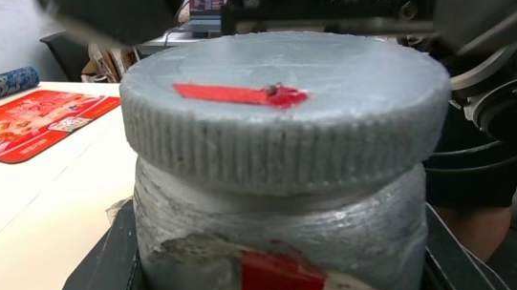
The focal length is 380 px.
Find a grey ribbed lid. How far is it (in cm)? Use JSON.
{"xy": [293, 147], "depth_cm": 5.0}
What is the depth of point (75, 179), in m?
0.457
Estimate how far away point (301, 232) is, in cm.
5.4
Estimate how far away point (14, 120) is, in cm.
65.0
